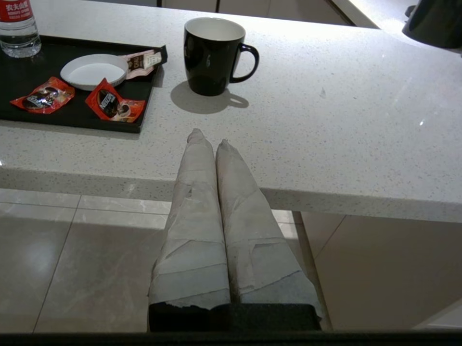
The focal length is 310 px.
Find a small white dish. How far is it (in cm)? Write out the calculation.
Position in the image: (93, 67)
Endpoints: (62, 77), (127, 65)
Span in pixels = √((127 − 62)² + (77 − 65)²) = 66 px
True span ≈ 9.5 cm
Depth = focal length × true span / span in pixels = 310 × 9.5 / 66 = 44.6 cm
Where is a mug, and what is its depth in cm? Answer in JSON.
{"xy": [206, 44], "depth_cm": 39.9}
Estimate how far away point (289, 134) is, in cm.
41.9
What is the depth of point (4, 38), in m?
0.462
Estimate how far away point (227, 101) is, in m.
0.453
